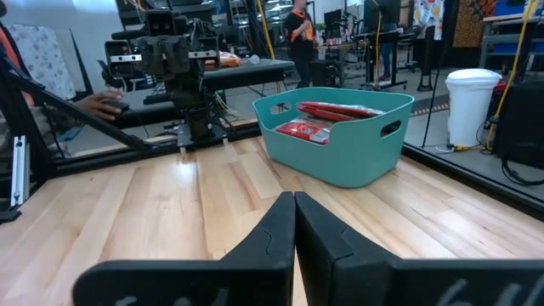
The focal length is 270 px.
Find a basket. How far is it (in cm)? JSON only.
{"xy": [348, 161], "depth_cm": 41.1}
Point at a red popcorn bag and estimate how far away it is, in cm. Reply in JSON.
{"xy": [358, 110], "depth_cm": 44.3}
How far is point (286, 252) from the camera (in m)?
0.060
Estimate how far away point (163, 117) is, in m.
0.924
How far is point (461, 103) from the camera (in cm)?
214.9
